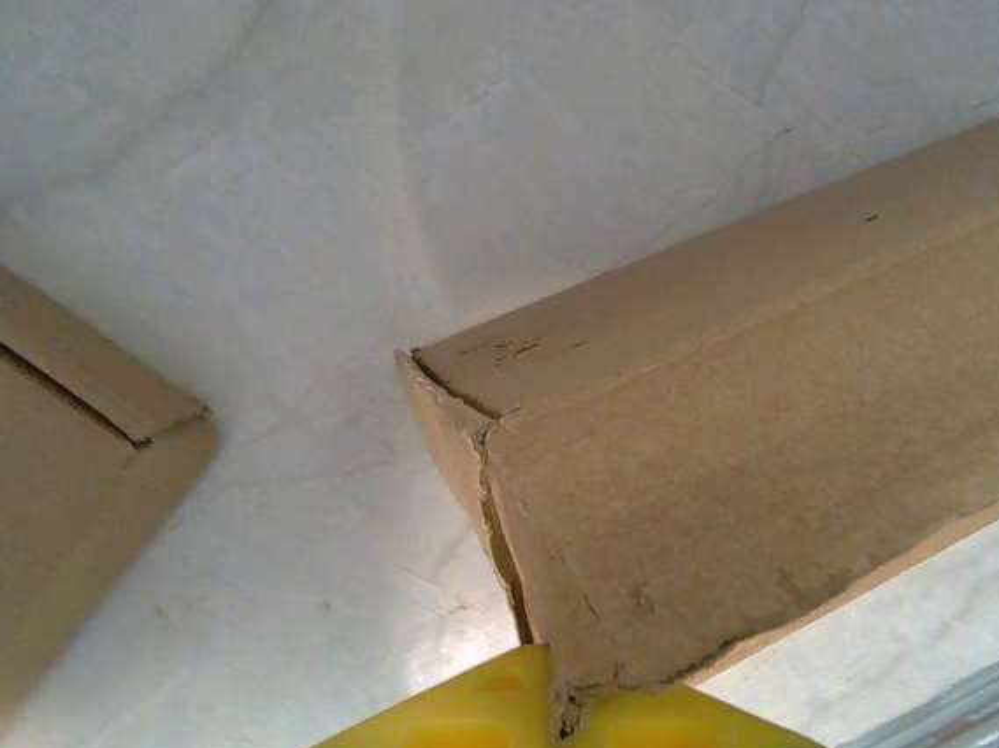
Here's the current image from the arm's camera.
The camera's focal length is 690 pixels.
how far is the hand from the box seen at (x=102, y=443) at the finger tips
Approx. 6.7 inches.
